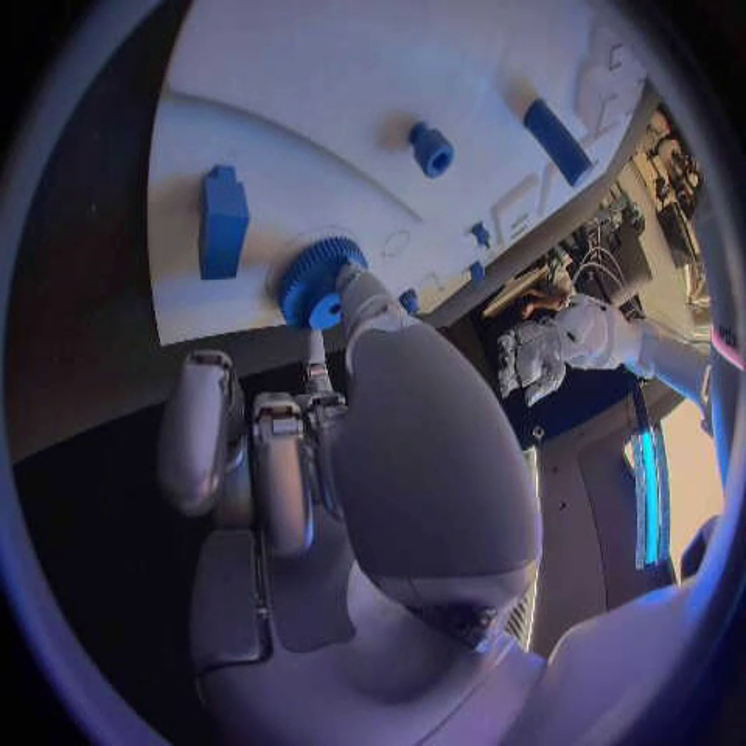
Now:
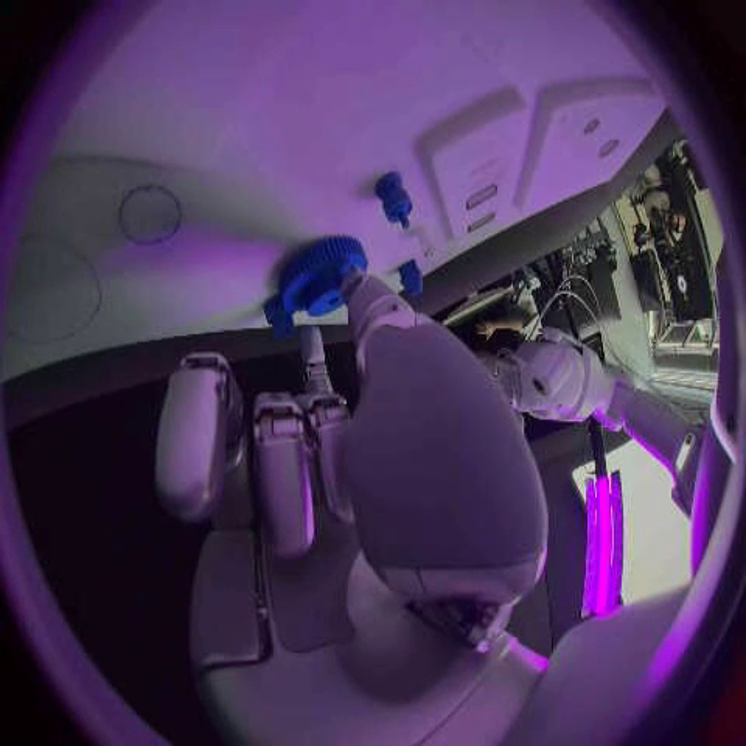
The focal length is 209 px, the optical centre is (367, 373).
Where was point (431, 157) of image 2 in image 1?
[497, 215]
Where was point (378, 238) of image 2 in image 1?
[464, 253]
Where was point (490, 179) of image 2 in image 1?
[522, 213]
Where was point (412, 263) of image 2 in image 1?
[477, 264]
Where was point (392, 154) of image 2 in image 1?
[480, 216]
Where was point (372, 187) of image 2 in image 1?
[469, 230]
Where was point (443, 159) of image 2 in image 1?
[502, 214]
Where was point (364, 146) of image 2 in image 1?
[472, 216]
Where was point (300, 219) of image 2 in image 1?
[438, 248]
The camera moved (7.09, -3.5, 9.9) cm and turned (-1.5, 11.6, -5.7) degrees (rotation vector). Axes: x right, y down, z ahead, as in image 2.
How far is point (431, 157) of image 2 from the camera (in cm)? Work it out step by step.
In image 1: (497, 215)
Lens distortion: too large to triangulate
Depth ≈ 7.0 cm
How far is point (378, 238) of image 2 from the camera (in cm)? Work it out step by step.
In image 1: (464, 253)
Lens distortion: too large to triangulate
Depth ≈ 12.9 cm
